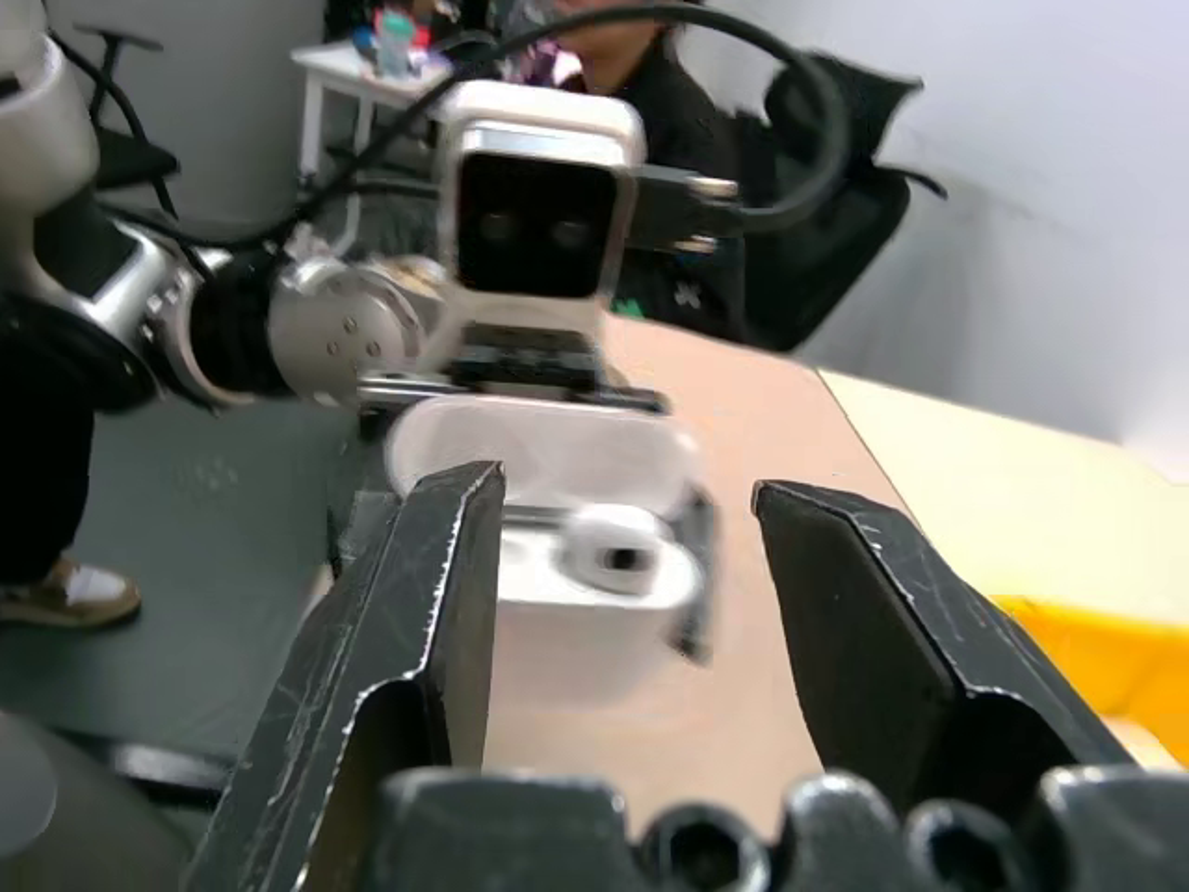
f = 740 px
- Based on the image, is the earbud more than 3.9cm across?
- No
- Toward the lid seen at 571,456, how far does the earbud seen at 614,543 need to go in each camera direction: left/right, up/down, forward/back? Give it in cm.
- Left: 0.7cm, up: 1.4cm and forward: 1.5cm
